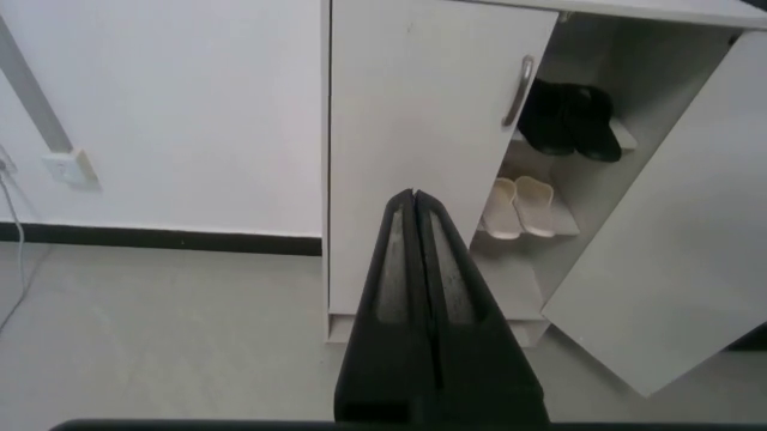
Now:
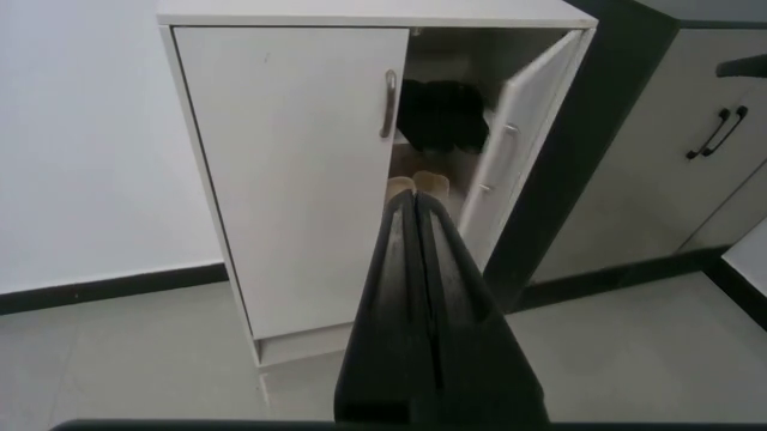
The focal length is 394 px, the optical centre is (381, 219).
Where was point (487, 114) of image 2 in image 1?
[613, 123]
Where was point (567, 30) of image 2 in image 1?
[742, 31]
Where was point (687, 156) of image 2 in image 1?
out of view
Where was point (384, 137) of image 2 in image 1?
[505, 125]
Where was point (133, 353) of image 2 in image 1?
[219, 304]
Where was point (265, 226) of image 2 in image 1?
[368, 200]
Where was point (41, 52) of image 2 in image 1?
[202, 17]
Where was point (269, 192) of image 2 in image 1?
[380, 166]
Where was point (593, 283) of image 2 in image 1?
hidden
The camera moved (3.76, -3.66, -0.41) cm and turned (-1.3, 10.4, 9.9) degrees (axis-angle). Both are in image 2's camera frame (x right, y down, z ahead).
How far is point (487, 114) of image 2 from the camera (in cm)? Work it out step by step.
Same point in image 1: (613, 123)
Lens distortion: small
With the camera's turn undone = (613, 123) rotated by (1.3, -10.4, -9.9) degrees = (508, 92)
Disparity in y = 92 - 114 = -22 px
Pixels from centre = 92 - 219 = -127 px
Depth = (focal length × move down - pixels from centre × move ahead) / disparity = (394 × (-3.66) - (-127) × (-0.41)) / (-22) = (-1442.04 - 52.07) / (-22) = -1494.11 / (-22) = 67.9 cm
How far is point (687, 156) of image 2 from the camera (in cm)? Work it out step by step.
Same point in image 1: out of view, so can't triangulate
Estimated depth ≈ 72.9 cm
